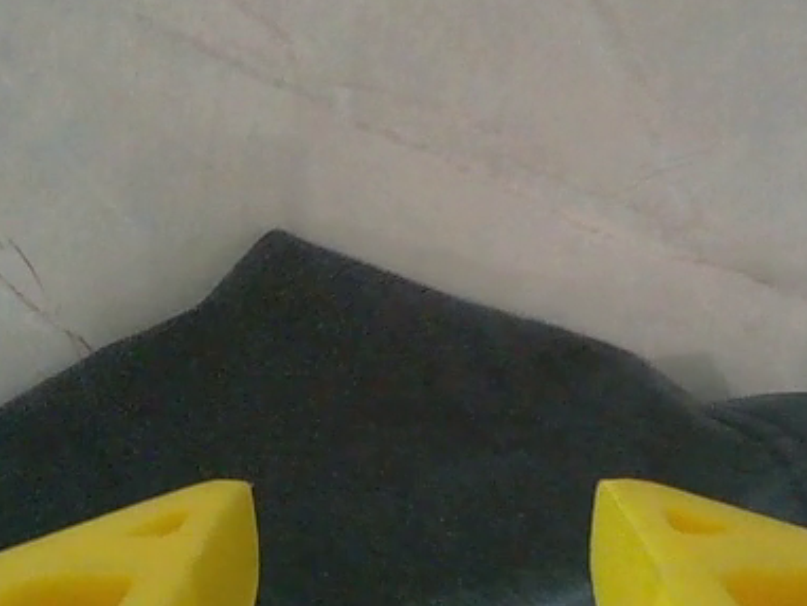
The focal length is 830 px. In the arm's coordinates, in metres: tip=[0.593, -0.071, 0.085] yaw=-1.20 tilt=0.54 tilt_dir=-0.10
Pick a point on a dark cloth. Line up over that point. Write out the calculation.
Dark cloth: pixel (409, 399)
Spot straight below the gripper: (348, 430)
Gap right in the image ≈ 0.010 m
Gap up in the image ≈ 0.005 m
Image right, in the arm's axes = (cos(yaw), sin(yaw)) = (cos(-1.20), sin(-1.20)) = (0.362, -0.932)
Image up, in the arm's axes = (-sin(yaw), cos(yaw)) = (0.932, 0.362)
Move = gap right × image right + gap up × image up = 0.010 × (0.362, -0.932) + 0.005 × (0.932, 0.362) = (0.008, -0.008) m
New position = tip + move = (0.593, -0.071) + (0.008, -0.008) = (0.601, -0.079) m
Distance to move = √(0.008² + (-0.008)²) = 0.011 m
Lined up before moving (within 0.02 m)? 0.011 < 0.02, so yes
